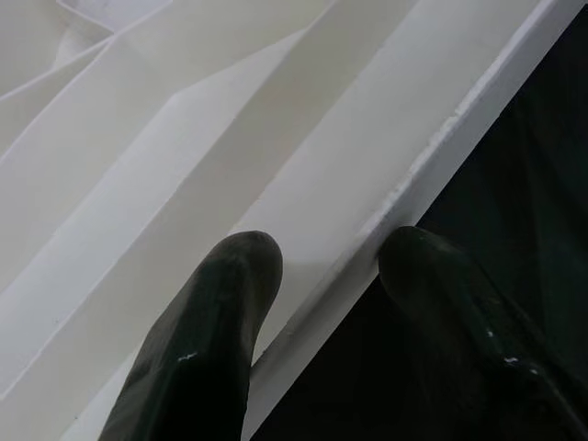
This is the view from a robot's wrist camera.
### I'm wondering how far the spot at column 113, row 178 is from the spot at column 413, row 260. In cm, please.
around 19.5 centimetres

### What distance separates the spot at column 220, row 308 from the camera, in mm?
around 63 millimetres

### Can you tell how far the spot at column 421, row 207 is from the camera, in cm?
around 9.6 centimetres

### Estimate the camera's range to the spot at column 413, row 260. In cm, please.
around 8.0 centimetres

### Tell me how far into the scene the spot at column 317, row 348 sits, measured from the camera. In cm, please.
around 9.3 centimetres

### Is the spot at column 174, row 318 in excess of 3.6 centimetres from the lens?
yep

